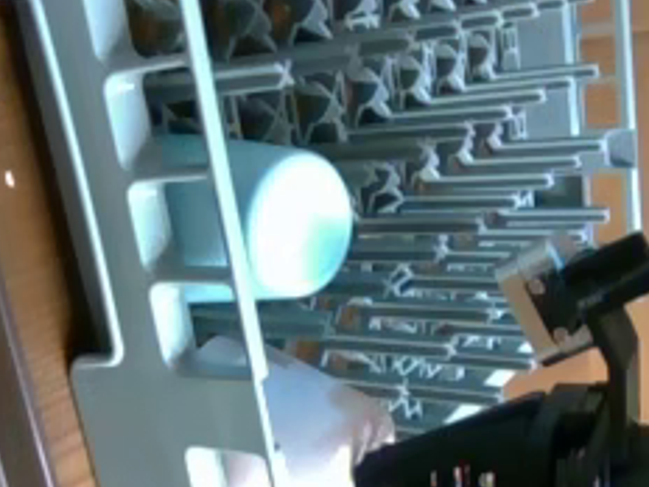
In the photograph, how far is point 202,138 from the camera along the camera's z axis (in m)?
0.326

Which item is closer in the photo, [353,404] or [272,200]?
[272,200]

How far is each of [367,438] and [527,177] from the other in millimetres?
322

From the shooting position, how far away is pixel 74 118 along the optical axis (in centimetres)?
34.0

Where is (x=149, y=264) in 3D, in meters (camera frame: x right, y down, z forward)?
(-0.067, 0.008, 0.345)

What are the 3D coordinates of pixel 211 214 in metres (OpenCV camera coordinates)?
(-0.041, -0.010, 0.328)

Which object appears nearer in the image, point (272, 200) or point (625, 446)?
point (625, 446)

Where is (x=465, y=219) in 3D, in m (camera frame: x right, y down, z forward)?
(0.091, -0.015, 0.603)

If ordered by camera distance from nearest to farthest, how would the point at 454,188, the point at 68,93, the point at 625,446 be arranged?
the point at 625,446, the point at 68,93, the point at 454,188

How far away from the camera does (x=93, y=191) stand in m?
0.346

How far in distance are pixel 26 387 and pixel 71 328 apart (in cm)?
3.8

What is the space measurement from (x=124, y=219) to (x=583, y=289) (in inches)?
6.59

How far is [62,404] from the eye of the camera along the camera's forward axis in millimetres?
383

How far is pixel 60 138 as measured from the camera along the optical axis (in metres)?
0.356

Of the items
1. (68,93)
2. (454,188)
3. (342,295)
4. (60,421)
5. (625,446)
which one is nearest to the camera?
(625,446)

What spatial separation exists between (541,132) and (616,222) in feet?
0.340

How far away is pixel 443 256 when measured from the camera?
1.998 feet

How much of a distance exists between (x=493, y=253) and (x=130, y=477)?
1.101ft

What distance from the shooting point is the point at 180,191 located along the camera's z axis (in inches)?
13.15

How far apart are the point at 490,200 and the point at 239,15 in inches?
9.62

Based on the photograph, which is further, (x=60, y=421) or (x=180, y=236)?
(x=60, y=421)

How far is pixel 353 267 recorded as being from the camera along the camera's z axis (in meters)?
0.551

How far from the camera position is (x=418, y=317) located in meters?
0.546
